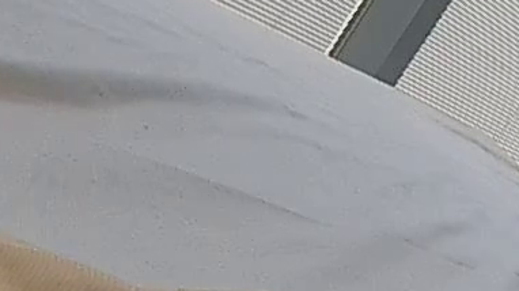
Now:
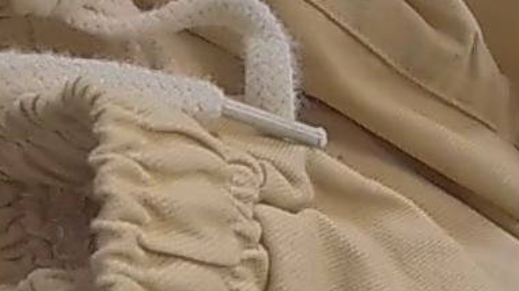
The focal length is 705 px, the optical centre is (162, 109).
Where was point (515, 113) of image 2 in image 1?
out of view
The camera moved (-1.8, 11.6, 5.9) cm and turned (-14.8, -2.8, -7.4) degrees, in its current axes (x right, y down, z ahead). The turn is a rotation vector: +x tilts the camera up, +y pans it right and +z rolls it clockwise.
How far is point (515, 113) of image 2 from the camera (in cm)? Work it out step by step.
Same point in image 1: out of view, so can't triangulate
Depth ≈ 21.3 cm
